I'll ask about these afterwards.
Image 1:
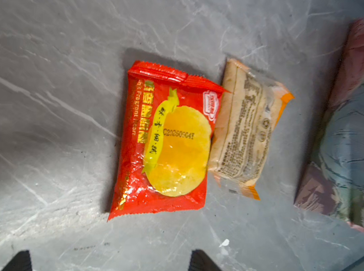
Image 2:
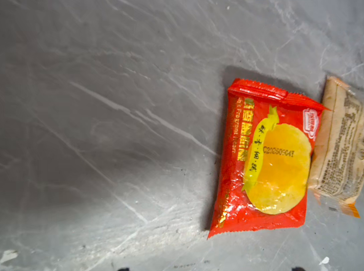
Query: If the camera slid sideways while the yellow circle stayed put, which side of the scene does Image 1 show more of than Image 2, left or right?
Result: right
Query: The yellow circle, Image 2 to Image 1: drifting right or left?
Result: left
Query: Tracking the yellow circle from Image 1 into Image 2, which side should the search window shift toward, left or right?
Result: right
